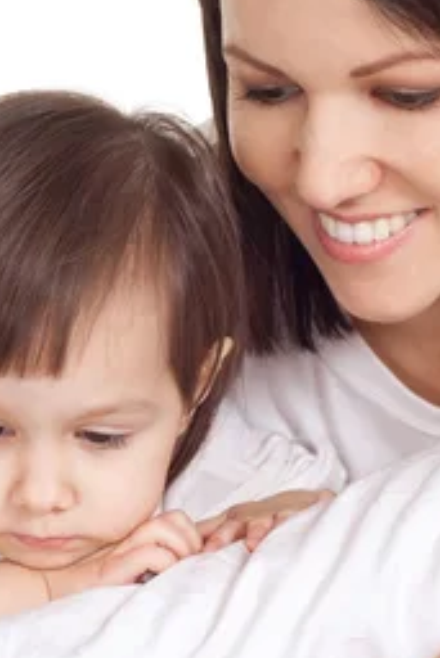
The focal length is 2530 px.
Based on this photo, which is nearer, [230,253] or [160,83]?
[230,253]

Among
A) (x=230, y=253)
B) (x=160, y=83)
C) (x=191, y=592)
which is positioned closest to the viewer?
(x=191, y=592)

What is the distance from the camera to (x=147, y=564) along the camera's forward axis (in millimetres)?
2379

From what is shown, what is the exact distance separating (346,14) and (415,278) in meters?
0.31

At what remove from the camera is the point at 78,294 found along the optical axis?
236cm

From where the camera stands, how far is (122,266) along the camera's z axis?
2408 mm

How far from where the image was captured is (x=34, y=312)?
2.35 m

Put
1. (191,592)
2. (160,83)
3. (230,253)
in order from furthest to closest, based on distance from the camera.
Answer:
(160,83), (230,253), (191,592)

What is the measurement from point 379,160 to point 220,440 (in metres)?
0.45

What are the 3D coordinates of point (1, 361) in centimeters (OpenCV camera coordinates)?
(-20, 3, 234)

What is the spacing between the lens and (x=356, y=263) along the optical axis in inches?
100

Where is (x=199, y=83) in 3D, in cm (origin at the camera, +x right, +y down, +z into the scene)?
(-4, -45, 461)

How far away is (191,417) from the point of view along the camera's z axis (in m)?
2.64

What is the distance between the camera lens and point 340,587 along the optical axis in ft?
7.04

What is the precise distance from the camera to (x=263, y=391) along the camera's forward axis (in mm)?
2921

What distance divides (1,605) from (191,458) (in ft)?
1.12

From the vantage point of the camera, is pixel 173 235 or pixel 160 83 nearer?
pixel 173 235

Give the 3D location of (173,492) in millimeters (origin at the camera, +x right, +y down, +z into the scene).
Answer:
(-48, 171, 2649)

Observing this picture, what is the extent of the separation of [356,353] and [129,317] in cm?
55

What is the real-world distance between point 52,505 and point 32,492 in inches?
1.1

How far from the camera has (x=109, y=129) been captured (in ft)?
8.23

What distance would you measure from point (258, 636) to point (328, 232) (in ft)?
1.89
